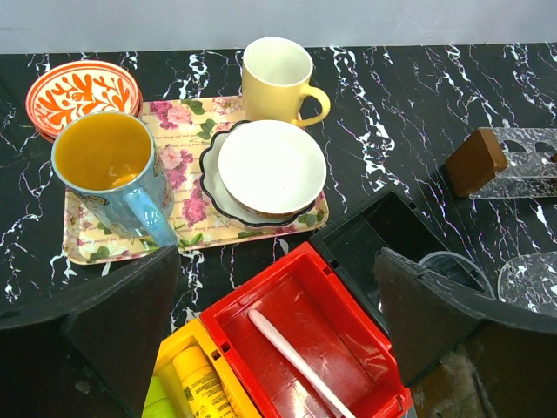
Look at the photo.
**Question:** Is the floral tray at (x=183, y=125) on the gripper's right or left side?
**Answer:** Left.

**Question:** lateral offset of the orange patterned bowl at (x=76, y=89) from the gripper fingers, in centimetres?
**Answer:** Left 25 centimetres.

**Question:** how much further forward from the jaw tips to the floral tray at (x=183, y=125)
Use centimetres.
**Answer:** 30 centimetres.

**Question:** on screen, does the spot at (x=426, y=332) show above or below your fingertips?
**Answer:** Below.

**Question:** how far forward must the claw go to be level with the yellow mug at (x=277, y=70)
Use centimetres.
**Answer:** 32 centimetres.

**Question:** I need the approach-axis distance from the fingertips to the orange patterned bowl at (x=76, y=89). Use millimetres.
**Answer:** 291 millimetres.

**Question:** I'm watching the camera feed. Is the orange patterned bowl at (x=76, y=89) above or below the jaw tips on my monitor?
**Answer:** Above.

